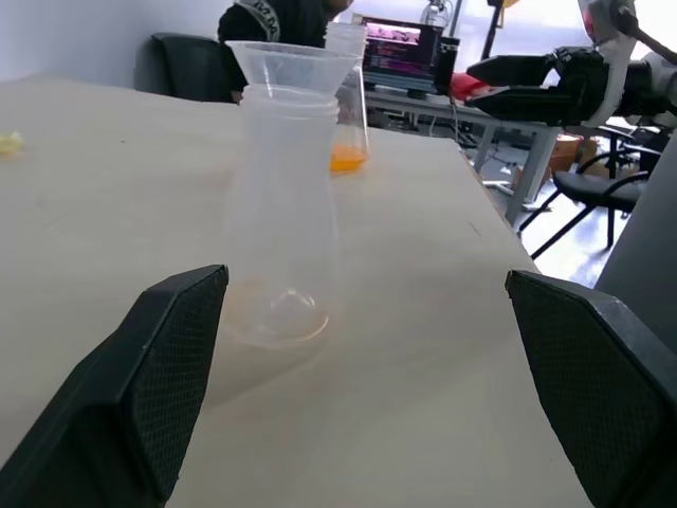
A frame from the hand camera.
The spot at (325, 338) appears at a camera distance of 9.1 inches.
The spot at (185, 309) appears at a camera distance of 2.9 inches.
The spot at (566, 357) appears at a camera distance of 3.0 inches.
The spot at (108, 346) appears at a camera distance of 2.5 inches.
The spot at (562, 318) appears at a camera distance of 3.1 inches.
